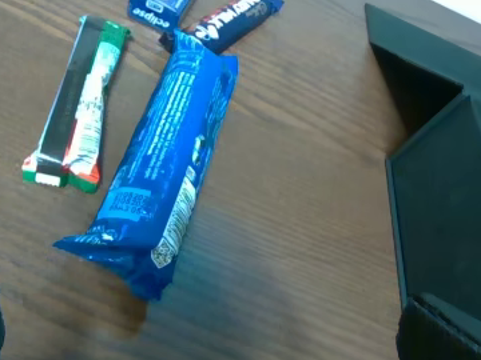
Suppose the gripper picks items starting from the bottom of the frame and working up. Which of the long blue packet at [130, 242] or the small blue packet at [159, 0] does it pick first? the long blue packet
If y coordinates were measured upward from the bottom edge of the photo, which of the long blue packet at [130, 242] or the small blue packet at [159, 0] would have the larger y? the small blue packet
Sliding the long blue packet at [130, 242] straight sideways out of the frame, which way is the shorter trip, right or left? left
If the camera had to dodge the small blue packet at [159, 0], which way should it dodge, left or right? right
